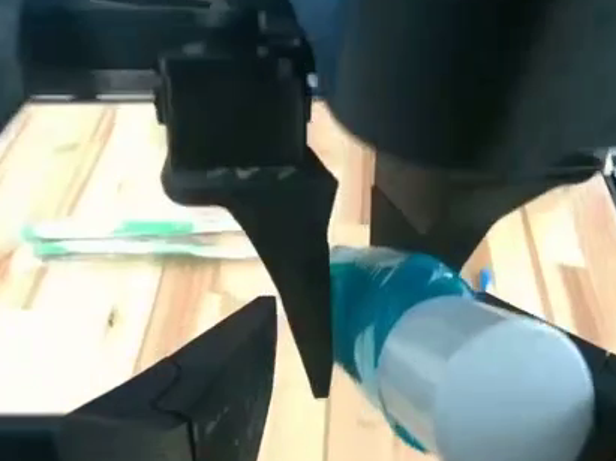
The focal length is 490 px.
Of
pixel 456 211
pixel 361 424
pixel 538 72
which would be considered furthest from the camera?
pixel 361 424

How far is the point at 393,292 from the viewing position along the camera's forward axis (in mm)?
85

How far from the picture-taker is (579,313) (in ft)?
1.23

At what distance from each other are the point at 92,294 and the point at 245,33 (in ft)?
0.99

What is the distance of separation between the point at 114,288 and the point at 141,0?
1.156 ft

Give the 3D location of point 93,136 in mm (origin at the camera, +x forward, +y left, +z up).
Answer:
(429, 185, 81)

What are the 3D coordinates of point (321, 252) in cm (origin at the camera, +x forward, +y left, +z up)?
(10.1, -0.3, -0.5)

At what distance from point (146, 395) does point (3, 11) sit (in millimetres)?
56

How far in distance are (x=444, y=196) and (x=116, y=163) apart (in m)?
0.37

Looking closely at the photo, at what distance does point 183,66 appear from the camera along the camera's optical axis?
0.260ft

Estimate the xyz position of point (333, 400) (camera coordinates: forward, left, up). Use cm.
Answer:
(31.4, -1.7, -11.0)

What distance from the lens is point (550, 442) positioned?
0.06 meters

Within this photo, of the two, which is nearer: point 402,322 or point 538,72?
point 538,72

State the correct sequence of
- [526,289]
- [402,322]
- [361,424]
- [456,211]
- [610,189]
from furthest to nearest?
[610,189] > [526,289] > [361,424] > [456,211] > [402,322]

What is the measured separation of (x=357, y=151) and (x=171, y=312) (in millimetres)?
226

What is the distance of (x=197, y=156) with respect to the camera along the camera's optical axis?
85 mm

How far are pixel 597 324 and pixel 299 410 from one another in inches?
9.71

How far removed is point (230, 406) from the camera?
7.1 cm

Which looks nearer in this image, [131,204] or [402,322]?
[402,322]

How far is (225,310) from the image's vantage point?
34.4 centimetres

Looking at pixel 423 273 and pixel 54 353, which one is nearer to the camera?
pixel 423 273

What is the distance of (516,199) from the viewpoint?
0.10 m

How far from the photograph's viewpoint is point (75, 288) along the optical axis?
1.118ft
